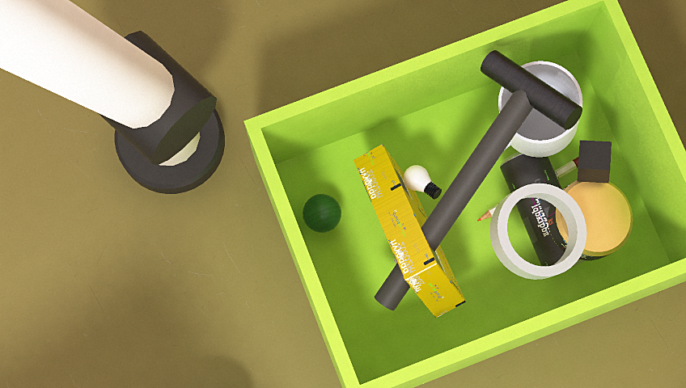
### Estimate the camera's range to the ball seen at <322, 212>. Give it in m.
From where the picture was taken, the ball seen at <322, 212> is about 1.47 m away.

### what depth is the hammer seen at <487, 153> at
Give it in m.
The distance between the lens and the hammer seen at <487, 153> is 1.34 m.

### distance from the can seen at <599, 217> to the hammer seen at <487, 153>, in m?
From the can seen at <599, 217> to the hammer seen at <487, 153> it is 0.16 m.

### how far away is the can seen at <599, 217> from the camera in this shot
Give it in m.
The range from the camera to the can seen at <599, 217> is 1.42 m.

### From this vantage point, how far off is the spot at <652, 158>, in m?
Along the camera's viewing axis, the spot at <652, 158> is 1.42 m out.

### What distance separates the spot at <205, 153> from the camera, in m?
Seen from the camera, the spot at <205, 153> lies at a depth of 1.49 m.

